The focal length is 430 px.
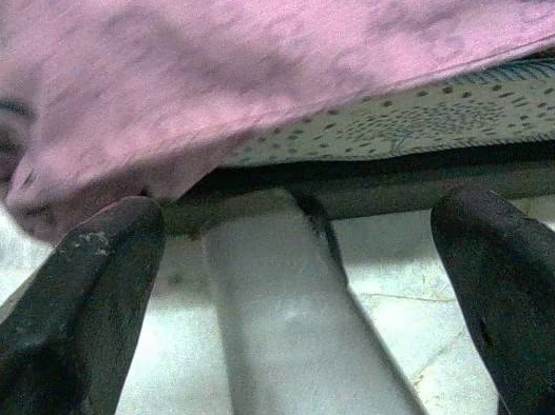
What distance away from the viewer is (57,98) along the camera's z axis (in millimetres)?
134

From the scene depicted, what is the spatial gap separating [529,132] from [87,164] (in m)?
0.32

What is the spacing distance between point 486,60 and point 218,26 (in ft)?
0.28

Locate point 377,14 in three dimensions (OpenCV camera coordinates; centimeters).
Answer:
(2.9, -5.7, 12.4)

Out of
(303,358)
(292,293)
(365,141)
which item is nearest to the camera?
(303,358)

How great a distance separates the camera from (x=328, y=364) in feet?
0.50

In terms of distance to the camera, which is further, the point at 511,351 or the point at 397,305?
the point at 397,305

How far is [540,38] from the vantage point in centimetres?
13.5

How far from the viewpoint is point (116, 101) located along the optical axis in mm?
133

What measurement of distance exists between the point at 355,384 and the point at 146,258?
3.56 inches

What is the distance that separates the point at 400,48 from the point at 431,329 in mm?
494

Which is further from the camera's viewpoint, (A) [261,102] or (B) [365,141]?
(B) [365,141]

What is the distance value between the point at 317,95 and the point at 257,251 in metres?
0.11

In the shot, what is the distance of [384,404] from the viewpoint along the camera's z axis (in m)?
0.14

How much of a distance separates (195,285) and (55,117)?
416mm

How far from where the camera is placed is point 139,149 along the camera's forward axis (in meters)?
0.14

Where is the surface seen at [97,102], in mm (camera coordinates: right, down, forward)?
(-57, -33, 134)

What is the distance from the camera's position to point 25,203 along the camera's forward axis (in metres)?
0.16

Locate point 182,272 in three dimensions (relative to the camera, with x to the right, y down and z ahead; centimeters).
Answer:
(-11.9, 8.0, 53.7)

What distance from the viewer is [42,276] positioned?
6.4 cm

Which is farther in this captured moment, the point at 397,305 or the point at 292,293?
the point at 397,305

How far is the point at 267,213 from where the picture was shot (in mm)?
249

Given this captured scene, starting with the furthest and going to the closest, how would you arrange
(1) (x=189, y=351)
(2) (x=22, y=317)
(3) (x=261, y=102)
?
(1) (x=189, y=351) → (3) (x=261, y=102) → (2) (x=22, y=317)
